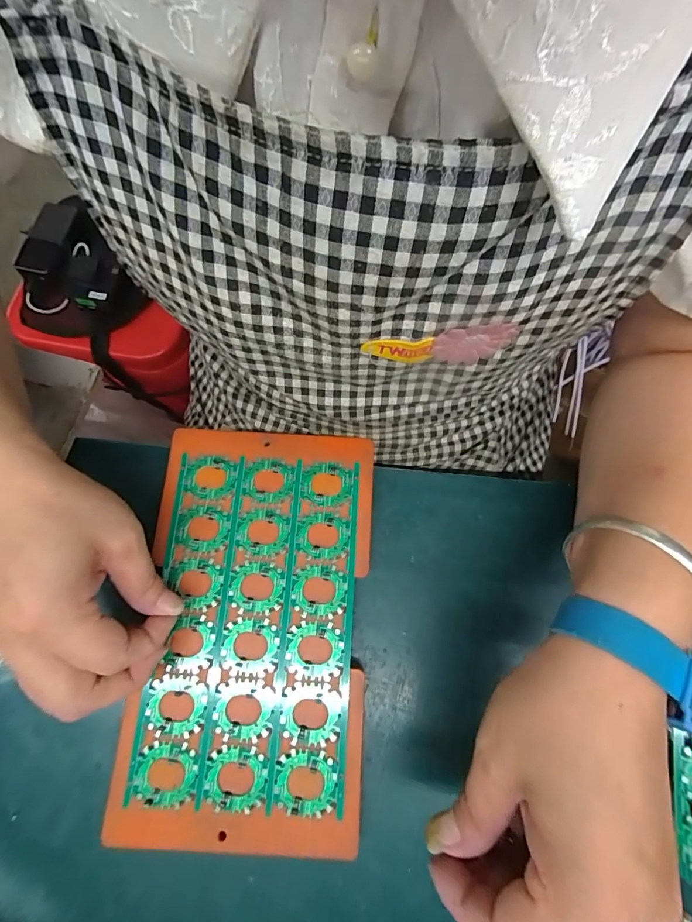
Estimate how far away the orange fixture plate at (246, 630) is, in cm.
25.4
